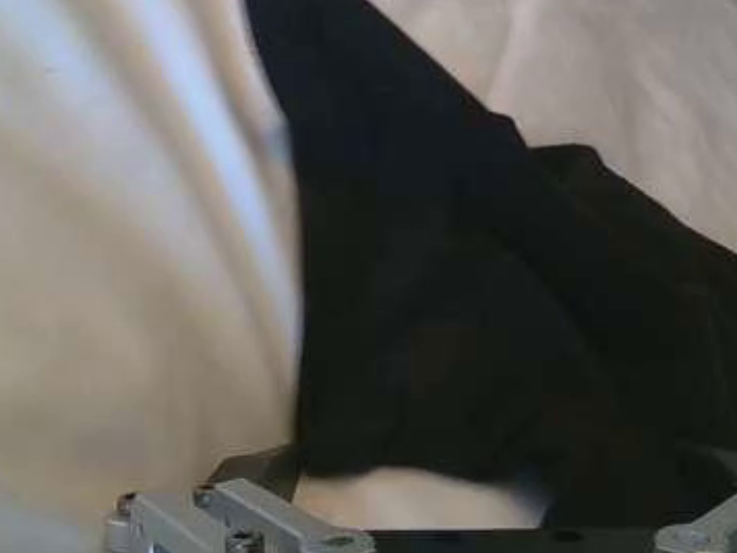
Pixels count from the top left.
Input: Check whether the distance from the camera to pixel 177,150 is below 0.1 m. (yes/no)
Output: no
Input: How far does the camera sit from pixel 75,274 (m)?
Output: 0.184 m
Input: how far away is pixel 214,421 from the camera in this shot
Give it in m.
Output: 0.180 m
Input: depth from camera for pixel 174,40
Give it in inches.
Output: 9.7 in
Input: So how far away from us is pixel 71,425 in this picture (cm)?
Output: 16.2 cm
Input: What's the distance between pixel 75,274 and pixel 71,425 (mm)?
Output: 37 mm
